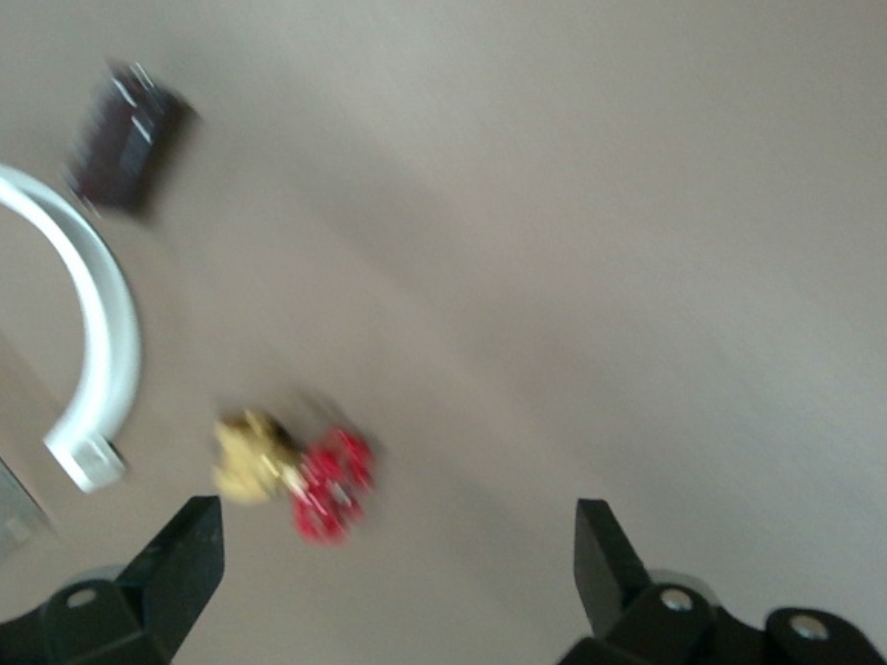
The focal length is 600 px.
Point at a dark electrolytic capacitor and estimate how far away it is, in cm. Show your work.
Position in the image: (139, 114)
Edges: (95, 207), (152, 80)
Apparent size = √((152 - 95)² + (207 - 80)²) = 139 px
Actual size ≈ 6.3 cm
Depth = focal length · actual size / apparent size = 600 · 6.3 / 139 = 27.2 cm
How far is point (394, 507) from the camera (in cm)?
30.5
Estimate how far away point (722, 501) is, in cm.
28.3
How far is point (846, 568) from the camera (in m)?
0.282
